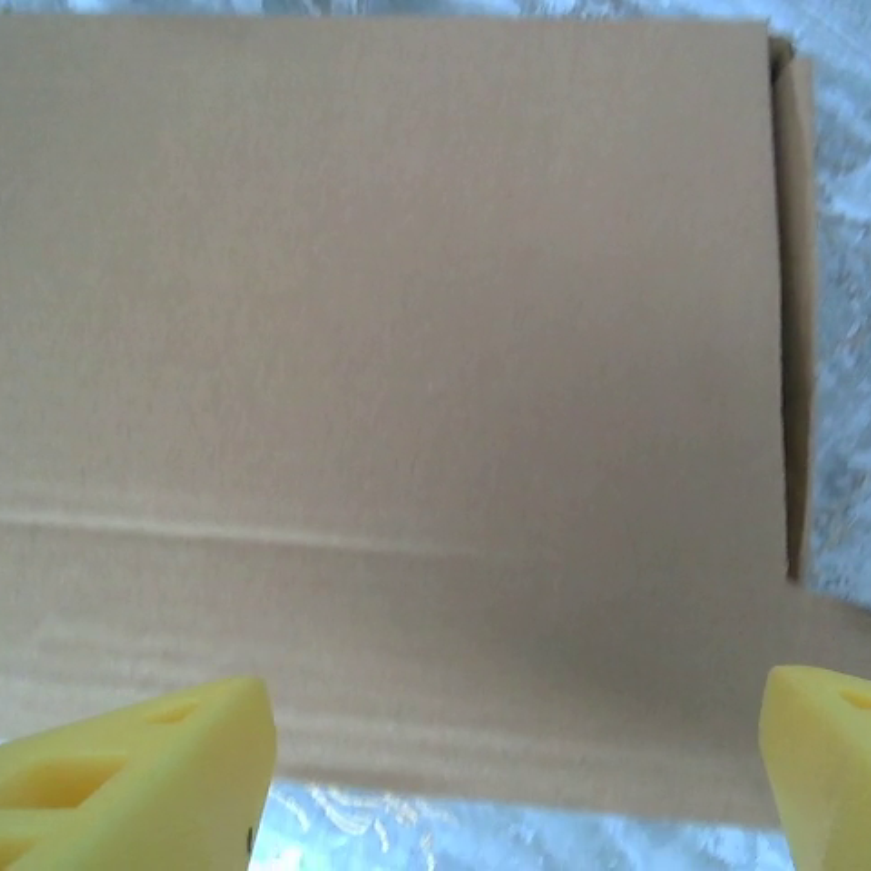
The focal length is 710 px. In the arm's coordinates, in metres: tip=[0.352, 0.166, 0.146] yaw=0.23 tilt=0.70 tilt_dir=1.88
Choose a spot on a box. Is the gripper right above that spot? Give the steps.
Box: pixel (371, 352)
Going straight down, the gripper lands at: (538, 669)
Offset right in the image ~ -0.039 m
Offset up in the image ~ 0.078 m
Image right, in the arm's axes = (cos(yaw), sin(yaw)) = (cos(0.23), sin(0.23)) = (0.974, 0.228)
Image up, in the arm's axes = (-sin(yaw), cos(yaw)) = (-0.228, 0.974)
Move = offset right * image right + offset up * image up = -0.039 * (0.974, 0.228) + 0.078 * (-0.228, 0.974) = (-0.056, 0.067) m
Target = tip + move = (0.352, 0.166) + (-0.056, 0.067) = (0.296, 0.233) m
Distance to move = sqrt((-0.056)**2 + 0.067**2) = 0.087 m
Lined up (within 0.02 m)? 0.087 >= 0.02, so no
